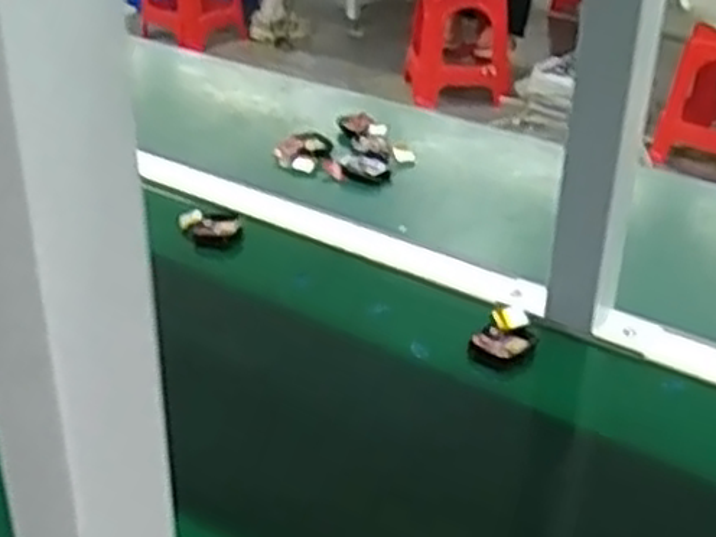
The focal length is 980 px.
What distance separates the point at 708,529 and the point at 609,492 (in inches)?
4.51

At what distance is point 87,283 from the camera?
0.290 meters

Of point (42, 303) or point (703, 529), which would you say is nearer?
point (42, 303)

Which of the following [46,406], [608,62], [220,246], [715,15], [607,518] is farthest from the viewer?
[715,15]

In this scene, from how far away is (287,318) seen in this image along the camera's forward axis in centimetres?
63.1

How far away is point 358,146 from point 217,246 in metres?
0.229

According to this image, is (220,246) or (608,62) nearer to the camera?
(608,62)

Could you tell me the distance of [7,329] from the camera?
0.977 ft

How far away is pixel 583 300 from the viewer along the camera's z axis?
0.696 m

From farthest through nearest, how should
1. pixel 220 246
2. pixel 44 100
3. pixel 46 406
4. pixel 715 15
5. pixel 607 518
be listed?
pixel 715 15 → pixel 607 518 → pixel 220 246 → pixel 46 406 → pixel 44 100

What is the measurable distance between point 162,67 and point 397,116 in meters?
0.270

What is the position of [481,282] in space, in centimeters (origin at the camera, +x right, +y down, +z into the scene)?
(9.4, 1.0, 74.4)

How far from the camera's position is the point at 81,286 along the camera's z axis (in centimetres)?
28.8

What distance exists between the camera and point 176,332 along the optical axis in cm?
59.6

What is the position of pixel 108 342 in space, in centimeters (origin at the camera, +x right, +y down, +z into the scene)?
(-7.7, 2.3, 30.7)

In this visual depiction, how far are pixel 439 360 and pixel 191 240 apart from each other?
26.2cm

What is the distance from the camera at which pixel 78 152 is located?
0.272 m

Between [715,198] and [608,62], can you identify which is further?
[715,198]

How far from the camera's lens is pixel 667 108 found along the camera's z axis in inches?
111.13

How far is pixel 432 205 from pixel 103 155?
2.161 ft

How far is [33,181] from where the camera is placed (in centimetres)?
26.4

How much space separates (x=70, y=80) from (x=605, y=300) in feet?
1.691

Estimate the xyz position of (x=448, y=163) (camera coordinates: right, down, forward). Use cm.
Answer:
(8.9, -10.3, 97.0)
